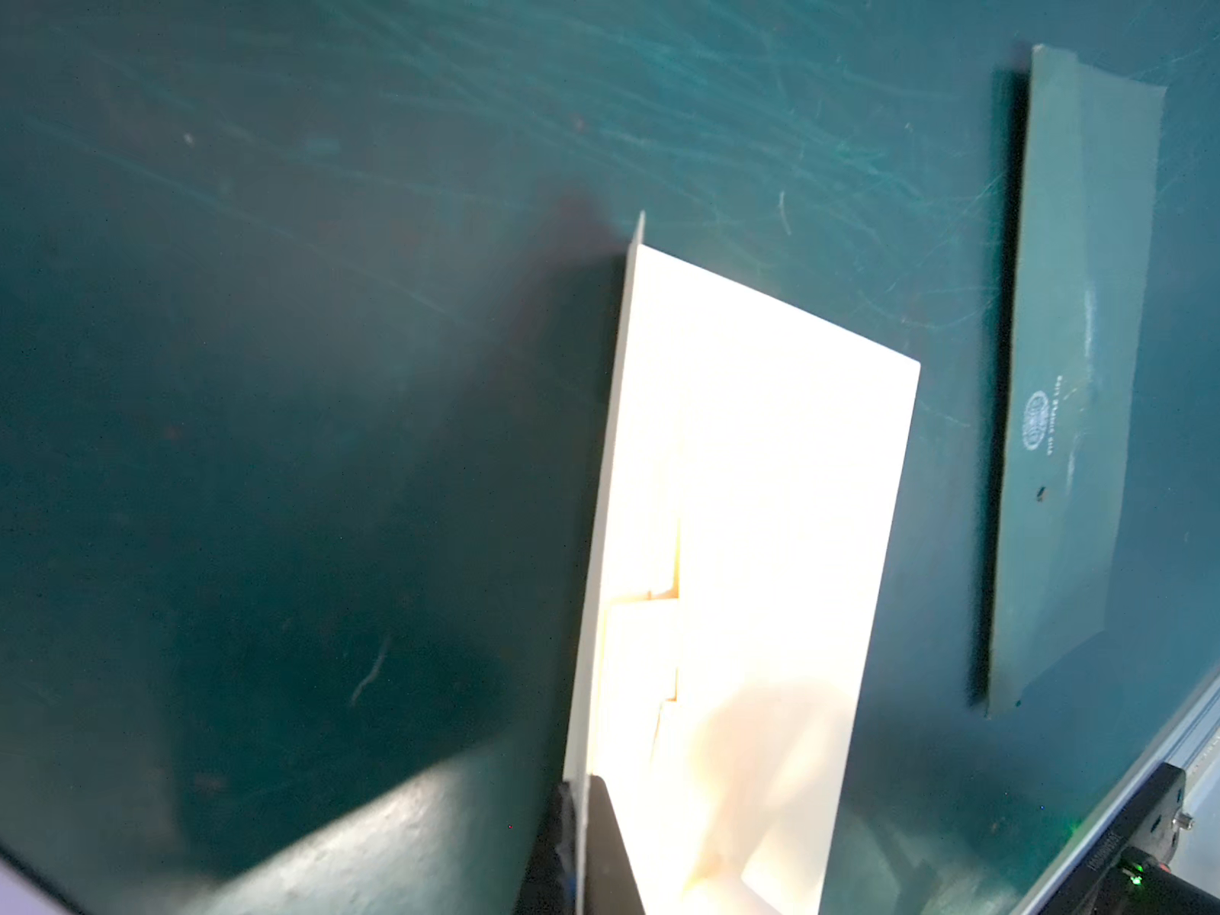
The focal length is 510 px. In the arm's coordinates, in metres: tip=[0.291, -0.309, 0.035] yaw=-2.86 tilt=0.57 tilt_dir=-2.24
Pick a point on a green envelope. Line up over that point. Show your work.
Green envelope: pixel (1091, 154)
Where the gripper would land: (533, 716)
Gap right in the picture ≈ 0.211 m
Gap up in the picture ≈ 0.145 m
Picture right, in the arm's axes = (cos(yaw), sin(yaw)) = (cos(-2.86), sin(-2.86)) = (-0.961, -0.278)
Picture up, in the arm's axes = (-sin(yaw), cos(yaw)) = (0.278, -0.961)
Move = gap right × picture right + gap up × picture up = 0.211 × (-0.961, -0.278) + 0.145 × (0.278, -0.961) = (-0.162, -0.198) m
New position = tip + move = (0.291, -0.309) + (-0.162, -0.198) = (0.129, -0.507) m
Length of the move = √((-0.162)² + (-0.198)²) = 0.256 m
Lined up before the move (within 0.02 m)? 0.256 ≥ 0.02, so no
